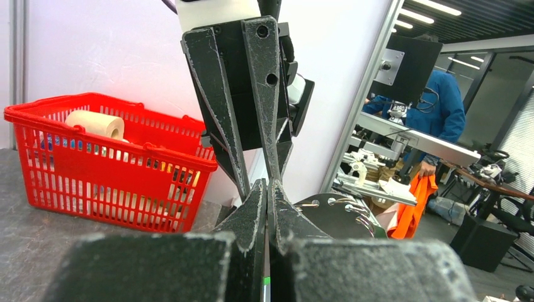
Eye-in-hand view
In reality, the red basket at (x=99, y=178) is 0.41 m wide.
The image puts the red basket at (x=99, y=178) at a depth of 0.61 m.
